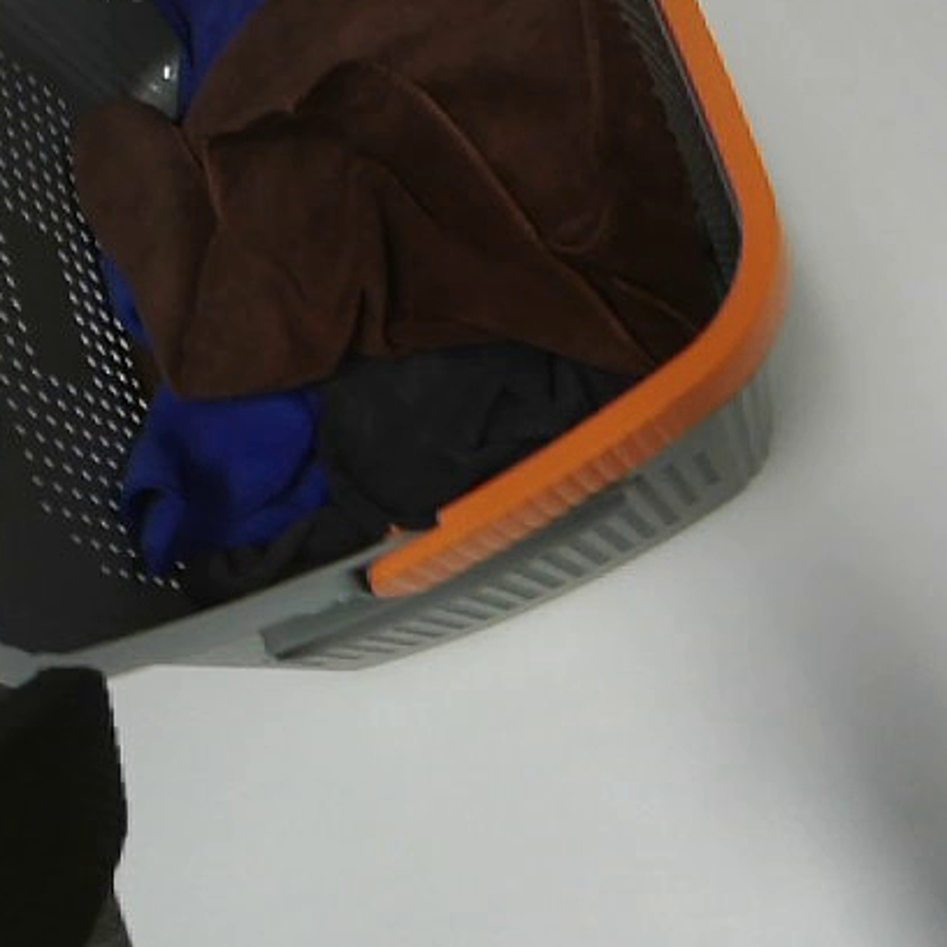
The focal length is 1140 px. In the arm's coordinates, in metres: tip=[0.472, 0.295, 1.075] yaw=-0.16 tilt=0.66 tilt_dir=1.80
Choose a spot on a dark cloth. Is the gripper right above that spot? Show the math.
Dark cloth: pixel (458, 425)
Spot straight below the gripper: (788, 723)
Offset right in the image ≈ -0.114 m
Offset up in the image ≈ 0.108 m
Image right, in the arm's axes = (cos(yaw), sin(yaw)) = (cos(-0.16), sin(-0.16)) = (0.987, -0.159)
Image up, in the arm's axes = (-sin(yaw), cos(yaw)) = (0.159, 0.987)
Move = offset right × image right + offset up × image up = -0.114 × (0.987, -0.159) + 0.108 × (0.159, 0.987) = (-0.095, 0.125) m
New position = tip + move = (0.472, 0.295) + (-0.095, 0.125) = (0.377, 0.420) m
Distance to move = √((-0.095)² + 0.125²) = 0.157 m
Lined up (within 0.02 m)? 0.157 ≥ 0.02, so no
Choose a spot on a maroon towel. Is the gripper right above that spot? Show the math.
Maroon towel: pixel (402, 149)
Spot straight below the gripper: (788, 723)
Offset right in the image ≈ -0.141 m
Offset up in the image ≈ 0.224 m
Image right, in the arm's axes = (cos(yaw), sin(yaw)) = (cos(-0.16), sin(-0.16)) = (0.987, -0.159)
Image up, in the arm's axes = (-sin(yaw), cos(yaw)) = (0.159, 0.987)
Move = offset right × image right + offset up × image up = -0.141 × (0.987, -0.159) + 0.224 × (0.159, 0.987) = (-0.104, 0.244) m
New position = tip + move = (0.472, 0.295) + (-0.104, 0.244) = (0.368, 0.539) m
Distance to move = √((-0.104)² + 0.244²) = 0.265 m
Lined up (within 0.02 m)? 0.265 ≥ 0.02, so no
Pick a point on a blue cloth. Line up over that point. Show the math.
Blue cloth: pixel (217, 474)
Spot straight below the gripper: (788, 723)
Offset right in the image ≈ -0.212 m
Offset up in the image ≈ 0.093 m
Image right, in the arm's axes = (cos(yaw), sin(yaw)) = (cos(-0.16), sin(-0.16)) = (0.987, -0.159)
Image up, in the arm's axes = (-sin(yaw), cos(yaw)) = (0.159, 0.987)
Move = offset right × image right + offset up × image up = -0.212 × (0.987, -0.159) + 0.093 × (0.159, 0.987) = (-0.194, 0.125) m
New position = tip + move = (0.472, 0.295) + (-0.194, 0.125) = (0.278, 0.420) m
Distance to move = √((-0.194)² + 0.125²) = 0.231 m
Lined up already (within 0.02 m)? 0.231 ≥ 0.02, so no
